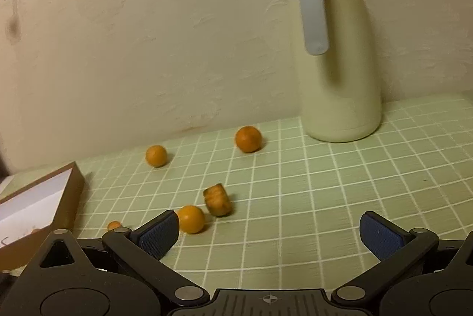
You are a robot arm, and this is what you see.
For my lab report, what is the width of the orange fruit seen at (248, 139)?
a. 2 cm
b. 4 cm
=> b
